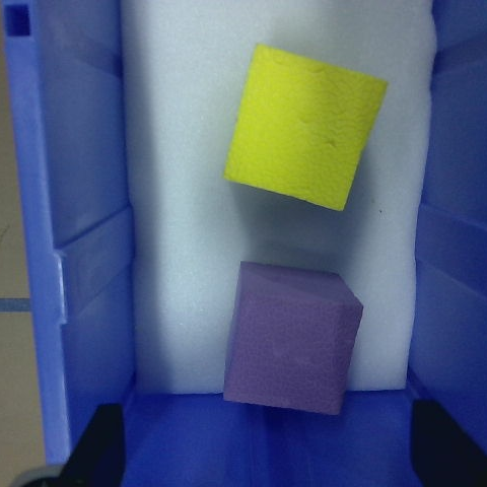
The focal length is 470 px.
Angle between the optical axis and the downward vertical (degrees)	12
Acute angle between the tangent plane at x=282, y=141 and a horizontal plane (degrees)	1
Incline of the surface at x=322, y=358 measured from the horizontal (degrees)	2
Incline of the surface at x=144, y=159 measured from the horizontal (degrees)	2
